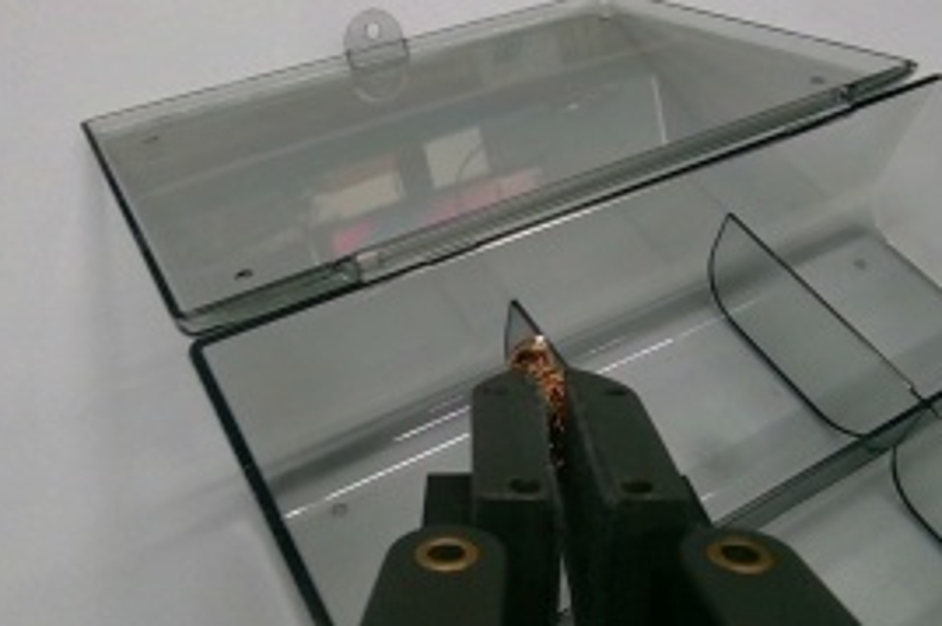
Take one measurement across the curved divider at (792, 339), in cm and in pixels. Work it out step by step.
Actual span ~ 1.8 cm
Edges: (771, 363), (826, 305)
Span in pixels = sqrt((826 - 771)**2 + (363 - 305)**2) = 80 px
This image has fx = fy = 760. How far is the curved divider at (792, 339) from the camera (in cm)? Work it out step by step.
Distance = focal length * actual span / span in pixels = 760 * 1.8 / 80 = 17.1 cm
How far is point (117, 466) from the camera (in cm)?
15.4
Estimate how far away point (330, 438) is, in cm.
15.9
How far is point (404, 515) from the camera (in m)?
0.151
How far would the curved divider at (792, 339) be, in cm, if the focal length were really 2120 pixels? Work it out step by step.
Distance = focal length * actual span / span in pixels = 2120 * 1.8 / 80 = 47.7 cm
